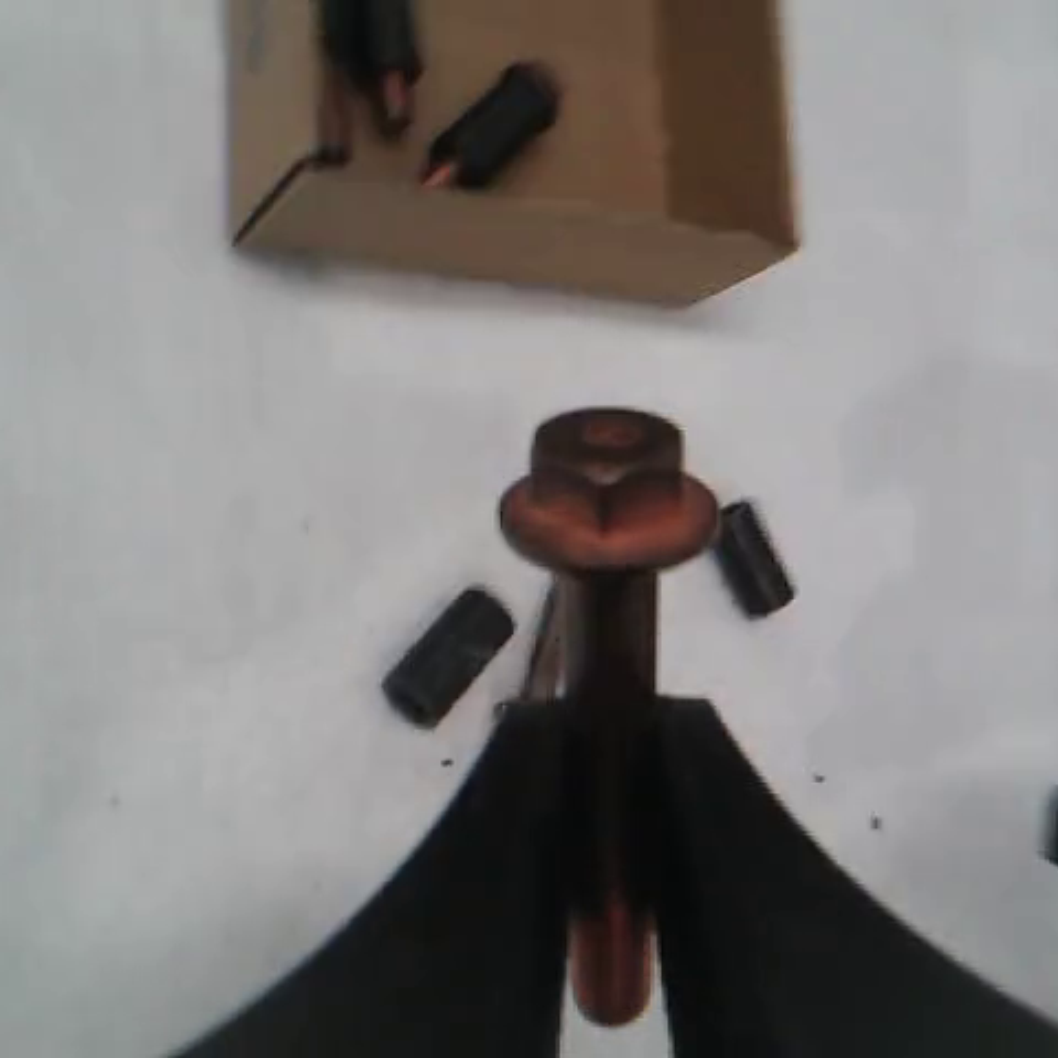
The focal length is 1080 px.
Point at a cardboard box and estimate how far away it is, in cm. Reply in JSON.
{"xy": [651, 197], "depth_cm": 35.4}
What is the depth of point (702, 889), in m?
0.081
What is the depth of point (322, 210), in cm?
24.8
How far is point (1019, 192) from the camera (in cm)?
49.2
